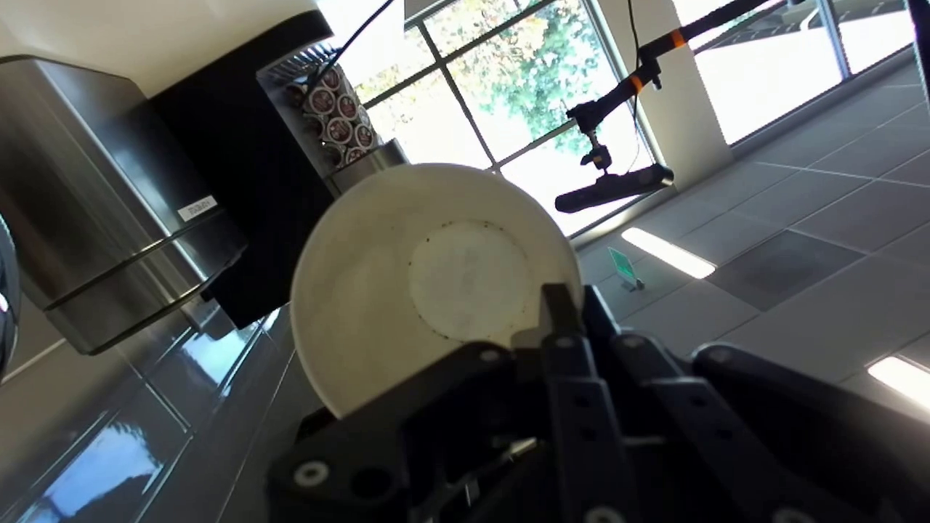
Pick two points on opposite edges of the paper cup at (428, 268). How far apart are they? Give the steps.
Physical size ≈ 9.3 cm
Edges: (291, 319), (554, 223)
Apparent size = √((554 − 291)² + (319 − 223)²) = 280 px
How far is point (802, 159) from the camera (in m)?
3.59
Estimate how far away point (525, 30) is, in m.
3.75
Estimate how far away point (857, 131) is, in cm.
353.6
